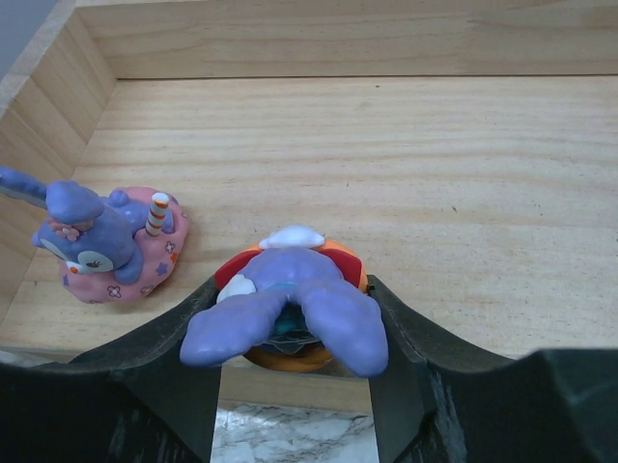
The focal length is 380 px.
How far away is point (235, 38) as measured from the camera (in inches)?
9.06

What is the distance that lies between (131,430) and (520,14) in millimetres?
251

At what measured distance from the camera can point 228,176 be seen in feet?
0.71

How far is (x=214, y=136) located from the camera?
0.763 feet

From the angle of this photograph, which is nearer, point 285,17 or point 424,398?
point 424,398

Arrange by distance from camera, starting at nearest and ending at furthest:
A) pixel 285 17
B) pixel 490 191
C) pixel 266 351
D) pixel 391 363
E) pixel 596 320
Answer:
pixel 391 363
pixel 266 351
pixel 596 320
pixel 490 191
pixel 285 17

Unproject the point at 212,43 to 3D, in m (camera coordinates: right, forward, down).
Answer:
(-0.062, 0.235, -0.119)

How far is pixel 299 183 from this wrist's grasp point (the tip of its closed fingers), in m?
0.08

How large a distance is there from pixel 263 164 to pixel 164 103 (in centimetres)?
9.1

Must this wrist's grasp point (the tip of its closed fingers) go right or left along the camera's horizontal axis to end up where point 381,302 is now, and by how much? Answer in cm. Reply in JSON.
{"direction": "right", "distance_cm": 2.6}

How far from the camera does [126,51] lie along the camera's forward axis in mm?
246

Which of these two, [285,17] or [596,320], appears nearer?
[596,320]

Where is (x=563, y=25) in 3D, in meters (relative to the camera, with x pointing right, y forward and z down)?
(0.137, 0.204, -0.113)

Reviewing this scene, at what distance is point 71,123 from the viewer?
8.92 inches

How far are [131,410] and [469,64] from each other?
246 mm

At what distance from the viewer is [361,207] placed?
0.649 feet

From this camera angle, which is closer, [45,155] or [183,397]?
[183,397]

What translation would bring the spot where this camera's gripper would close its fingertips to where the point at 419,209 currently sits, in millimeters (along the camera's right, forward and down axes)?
(61, 45, -32)

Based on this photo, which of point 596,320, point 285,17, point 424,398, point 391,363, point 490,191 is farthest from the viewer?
point 285,17

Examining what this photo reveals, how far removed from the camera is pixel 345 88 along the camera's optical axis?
9.50 inches

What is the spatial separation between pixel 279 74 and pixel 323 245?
6.30 inches

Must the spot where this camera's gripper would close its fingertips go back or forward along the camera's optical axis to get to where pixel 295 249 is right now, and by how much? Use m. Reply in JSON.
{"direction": "back", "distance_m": 0.025}

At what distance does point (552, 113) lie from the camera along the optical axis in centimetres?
21.6

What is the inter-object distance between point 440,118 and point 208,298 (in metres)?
0.17

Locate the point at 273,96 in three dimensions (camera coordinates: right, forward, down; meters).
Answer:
(-0.024, 0.244, -0.088)

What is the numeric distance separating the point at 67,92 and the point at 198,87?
0.254 feet

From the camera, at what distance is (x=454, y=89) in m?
0.23
